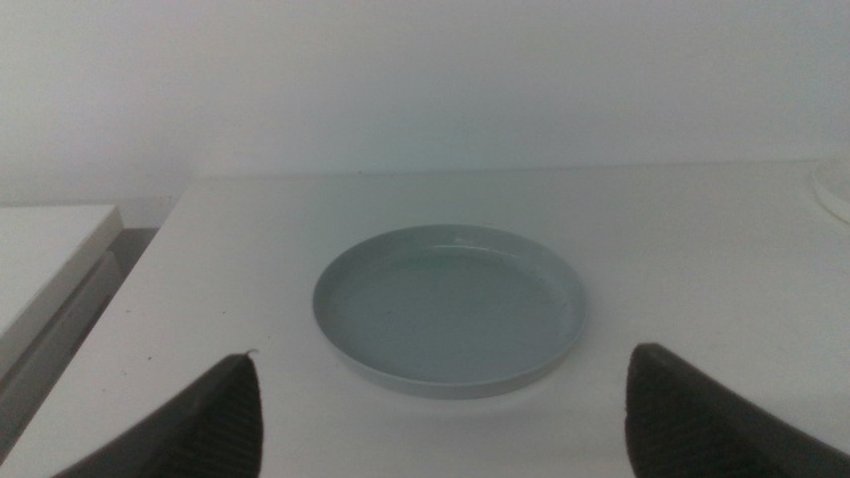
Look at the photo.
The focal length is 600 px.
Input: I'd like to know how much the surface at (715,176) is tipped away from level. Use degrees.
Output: 0 degrees.
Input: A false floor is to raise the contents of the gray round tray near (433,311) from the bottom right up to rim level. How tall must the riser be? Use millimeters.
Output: 15mm.
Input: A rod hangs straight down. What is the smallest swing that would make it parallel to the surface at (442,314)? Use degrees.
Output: 89 degrees.
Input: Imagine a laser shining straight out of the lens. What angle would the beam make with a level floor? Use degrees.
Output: 30 degrees.
